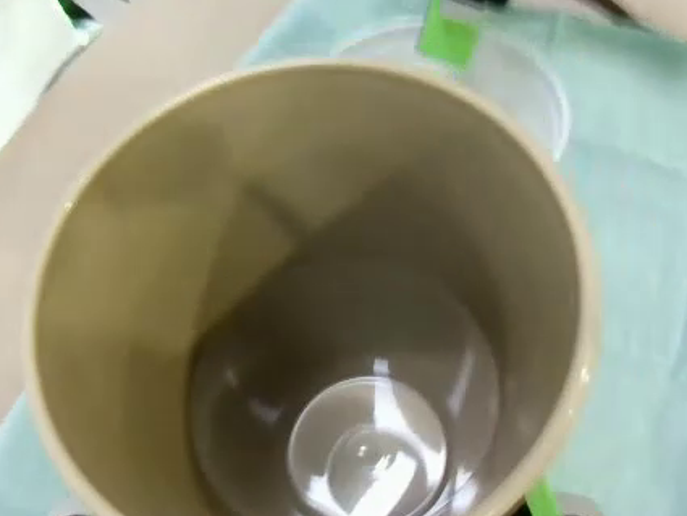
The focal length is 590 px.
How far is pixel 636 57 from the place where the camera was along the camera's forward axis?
1.028 feet

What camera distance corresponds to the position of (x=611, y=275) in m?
0.249

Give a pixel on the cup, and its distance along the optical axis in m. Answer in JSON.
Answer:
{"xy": [311, 334], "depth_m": 0.153}

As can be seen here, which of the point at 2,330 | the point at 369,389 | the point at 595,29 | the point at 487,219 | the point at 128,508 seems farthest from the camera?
the point at 595,29

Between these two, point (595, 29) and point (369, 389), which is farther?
point (595, 29)

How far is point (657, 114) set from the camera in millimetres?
295

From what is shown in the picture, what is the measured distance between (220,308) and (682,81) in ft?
1.014

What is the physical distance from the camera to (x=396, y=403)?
0.159 meters

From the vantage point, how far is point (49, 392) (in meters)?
0.083

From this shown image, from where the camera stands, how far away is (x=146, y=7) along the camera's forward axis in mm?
397

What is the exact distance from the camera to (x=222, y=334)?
0.141 meters

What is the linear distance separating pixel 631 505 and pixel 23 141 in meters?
0.394

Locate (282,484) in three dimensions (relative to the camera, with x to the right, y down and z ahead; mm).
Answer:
(-17, 63, 155)

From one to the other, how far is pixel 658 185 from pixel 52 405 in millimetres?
287

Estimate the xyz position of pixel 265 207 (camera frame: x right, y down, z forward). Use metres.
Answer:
(-0.017, -0.011, 0.126)

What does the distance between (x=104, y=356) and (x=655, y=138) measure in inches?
11.60

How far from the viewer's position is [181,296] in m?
0.127

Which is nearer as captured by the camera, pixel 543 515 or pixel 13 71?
pixel 543 515
